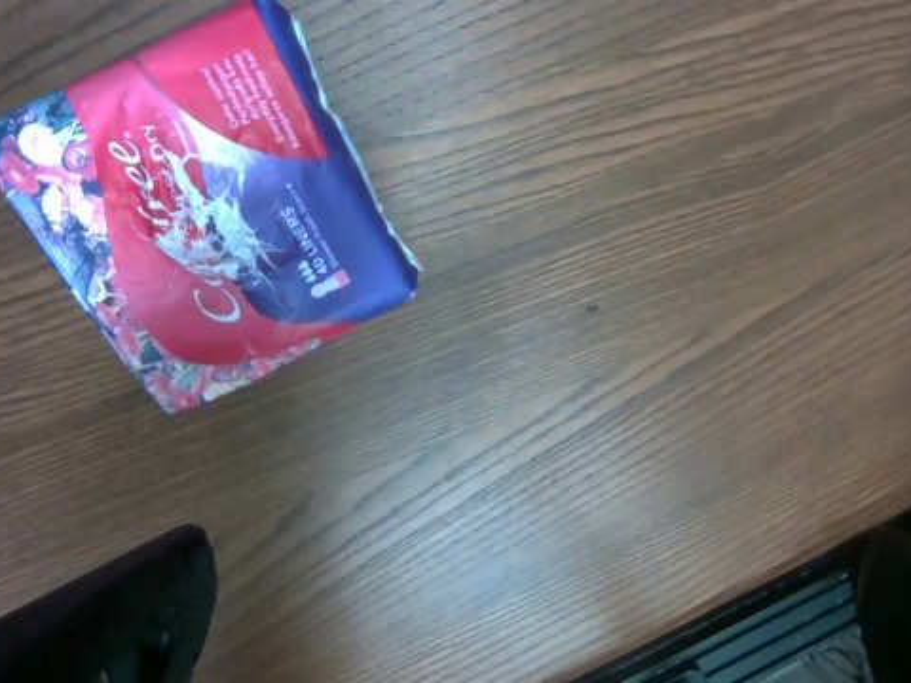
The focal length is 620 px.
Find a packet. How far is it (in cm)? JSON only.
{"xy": [179, 177], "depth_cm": 22.9}
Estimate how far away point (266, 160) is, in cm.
23.7
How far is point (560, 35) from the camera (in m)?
0.309
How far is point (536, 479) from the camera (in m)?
0.371
